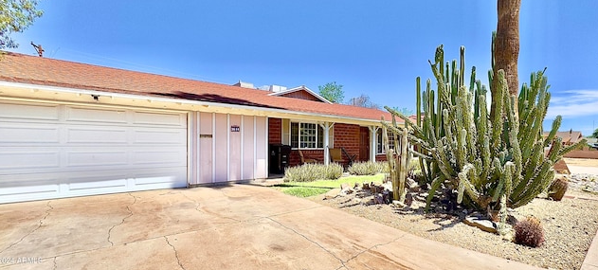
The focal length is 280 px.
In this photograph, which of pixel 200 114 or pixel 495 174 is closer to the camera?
pixel 495 174

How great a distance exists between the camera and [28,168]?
614 centimetres

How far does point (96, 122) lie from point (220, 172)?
3491 mm

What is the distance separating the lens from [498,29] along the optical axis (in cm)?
578

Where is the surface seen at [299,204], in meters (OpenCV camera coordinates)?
(0.00, 1.59, 6.33)

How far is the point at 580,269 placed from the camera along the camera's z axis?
10.5 ft

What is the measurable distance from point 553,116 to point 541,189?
4.69 ft

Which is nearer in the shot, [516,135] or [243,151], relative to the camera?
[516,135]

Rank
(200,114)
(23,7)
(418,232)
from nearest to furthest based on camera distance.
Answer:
(418,232), (23,7), (200,114)

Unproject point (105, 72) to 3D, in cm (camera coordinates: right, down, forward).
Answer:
(-625, -202, 890)

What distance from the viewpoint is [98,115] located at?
689cm

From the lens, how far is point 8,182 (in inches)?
235

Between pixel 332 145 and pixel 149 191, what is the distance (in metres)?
8.32

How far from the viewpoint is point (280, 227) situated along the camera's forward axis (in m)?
4.64

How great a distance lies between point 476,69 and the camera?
650 cm

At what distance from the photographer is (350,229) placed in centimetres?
462

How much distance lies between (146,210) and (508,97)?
24.1 feet

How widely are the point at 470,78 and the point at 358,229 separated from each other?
4656 millimetres

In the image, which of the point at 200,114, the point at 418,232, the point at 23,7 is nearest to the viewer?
the point at 418,232

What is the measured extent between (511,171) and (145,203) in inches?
285

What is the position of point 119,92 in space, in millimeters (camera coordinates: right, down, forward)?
(-4280, -1016, 6580)

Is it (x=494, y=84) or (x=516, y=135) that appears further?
(x=494, y=84)

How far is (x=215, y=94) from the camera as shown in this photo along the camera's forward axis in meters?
9.88
